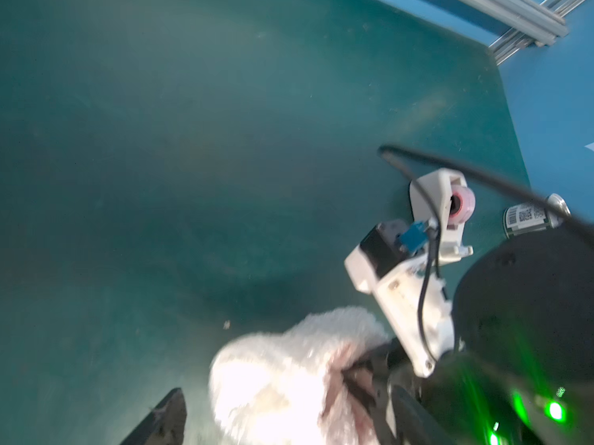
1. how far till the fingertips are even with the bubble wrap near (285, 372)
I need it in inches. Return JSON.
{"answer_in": 2.3}
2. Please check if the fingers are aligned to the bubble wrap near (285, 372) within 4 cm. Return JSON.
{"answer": false}
